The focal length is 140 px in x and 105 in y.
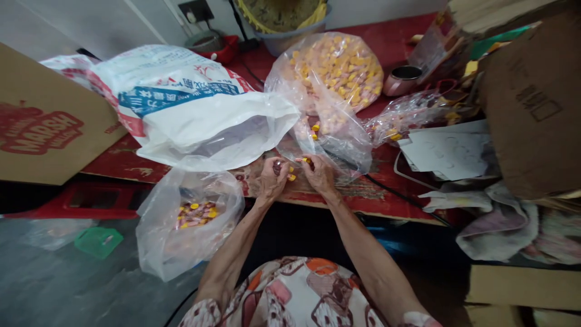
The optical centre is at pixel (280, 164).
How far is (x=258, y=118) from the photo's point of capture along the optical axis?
512 mm

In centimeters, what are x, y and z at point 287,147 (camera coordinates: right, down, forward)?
(2.2, -7.3, 46.2)

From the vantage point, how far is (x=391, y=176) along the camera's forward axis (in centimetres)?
36.4

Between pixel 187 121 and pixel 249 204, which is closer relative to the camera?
pixel 187 121

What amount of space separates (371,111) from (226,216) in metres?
0.636

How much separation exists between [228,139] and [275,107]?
0.756 feet

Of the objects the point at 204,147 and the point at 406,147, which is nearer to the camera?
the point at 406,147

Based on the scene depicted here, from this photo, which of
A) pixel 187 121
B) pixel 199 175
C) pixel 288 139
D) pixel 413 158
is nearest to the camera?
pixel 413 158

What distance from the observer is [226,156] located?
18.80 inches

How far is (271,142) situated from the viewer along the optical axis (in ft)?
1.493

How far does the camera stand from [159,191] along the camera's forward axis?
1.176 feet

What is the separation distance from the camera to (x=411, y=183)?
348 mm

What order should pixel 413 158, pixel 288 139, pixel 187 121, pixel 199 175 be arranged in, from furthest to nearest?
1. pixel 288 139
2. pixel 199 175
3. pixel 187 121
4. pixel 413 158

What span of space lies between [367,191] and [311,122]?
1.131ft

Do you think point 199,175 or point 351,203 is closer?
point 351,203

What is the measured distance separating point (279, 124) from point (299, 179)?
0.231m

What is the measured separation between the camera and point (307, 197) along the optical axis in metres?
0.381

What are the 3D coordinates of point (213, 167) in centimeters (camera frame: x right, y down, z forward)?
(-19.2, 1.2, 40.7)

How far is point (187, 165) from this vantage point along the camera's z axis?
0.393 metres

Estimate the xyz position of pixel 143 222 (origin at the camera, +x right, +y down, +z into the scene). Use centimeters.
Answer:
(-36.1, 20.2, 37.1)

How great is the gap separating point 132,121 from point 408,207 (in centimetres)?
74.6

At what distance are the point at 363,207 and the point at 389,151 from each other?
0.218 meters

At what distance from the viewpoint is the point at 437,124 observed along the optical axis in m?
0.388
